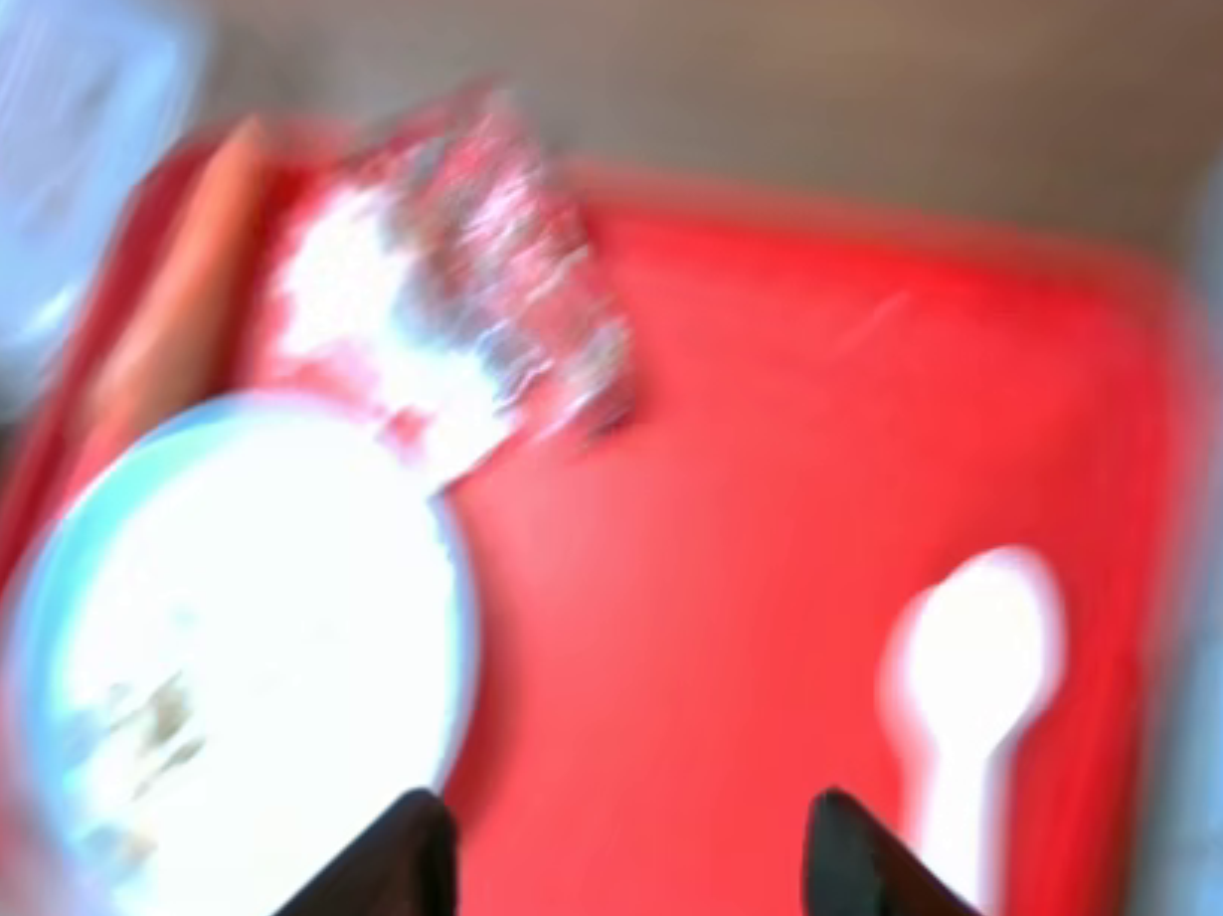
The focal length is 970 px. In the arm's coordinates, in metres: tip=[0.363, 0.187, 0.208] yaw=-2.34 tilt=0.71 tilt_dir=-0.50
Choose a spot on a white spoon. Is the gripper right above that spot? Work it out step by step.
White spoon: pixel (976, 634)
Spot straight below the gripper: (791, 765)
Offset right in the picture ≈ 0.058 m
Offset up in the picture ≈ 0.039 m
Picture right, in the arm's axes = (cos(yaw), sin(yaw)) = (cos(-2.34), sin(-2.34)) = (-0.696, -0.718)
Picture up, in the arm's axes = (-sin(yaw), cos(yaw)) = (0.718, -0.696)
Move = offset right × picture right + offset up × picture up = 0.058 × (-0.696, -0.718) + 0.039 × (0.718, -0.696) = (-0.012, -0.069) m
New position = tip + move = (0.363, 0.187) + (-0.012, -0.069) = (0.351, 0.118) m
Length of the move = √((-0.012)² + (-0.069)²) = 0.070 m
Lined up (within 0.02 m)? 0.070 ≥ 0.02, so no
